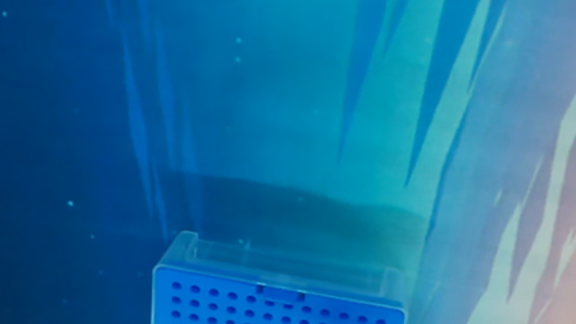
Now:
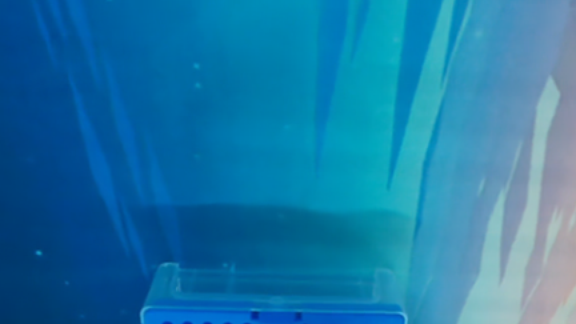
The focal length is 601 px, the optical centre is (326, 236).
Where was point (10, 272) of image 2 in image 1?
[42, 219]
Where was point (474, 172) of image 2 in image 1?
[491, 181]
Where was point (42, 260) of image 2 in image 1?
[72, 211]
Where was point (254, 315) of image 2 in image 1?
[259, 288]
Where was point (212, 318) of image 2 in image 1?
[219, 285]
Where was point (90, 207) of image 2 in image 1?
[123, 166]
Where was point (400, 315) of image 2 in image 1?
[401, 311]
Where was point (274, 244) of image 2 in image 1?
[289, 227]
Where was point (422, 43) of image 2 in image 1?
[452, 45]
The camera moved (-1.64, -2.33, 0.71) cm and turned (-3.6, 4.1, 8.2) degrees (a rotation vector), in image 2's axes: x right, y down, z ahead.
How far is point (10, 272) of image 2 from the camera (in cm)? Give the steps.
In image 1: (42, 219)
Lens distortion: small
With the camera's turn undone = (42, 219) rotated by (3.6, -4.1, -8.2) degrees = (-15, 225)
Parallax in y = 225 − 272 = -47 px
Pixels from centre = 225 − 236 = -11 px
Depth = (focal length × move down − pixels from centre × move ahead) / parallax = (601 × (-2.33) − (-11) × 0.71) / (-47) = (-1400.33 − (-7.81)) / (-47) = -1392.52 / (-47) = 29.6 cm
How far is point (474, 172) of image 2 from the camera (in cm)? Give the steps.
In image 1: (491, 181)
Lens distortion: small
With the camera's turn undone = (491, 181) rotated by (3.6, -4.1, -8.2) degrees = (435, 124)
Parallax in y = 124 − 172 = -48 px
Pixels from centre = 124 − 236 = -112 px
Depth = (focal length × move down − pixels from centre × move ahead) / parallax = (601 × (-2.33) − (-112) × 0.71) / (-48) = (-1400.33 − (-79.52)) / (-48) = -1320.81 / (-48) = 27.5 cm
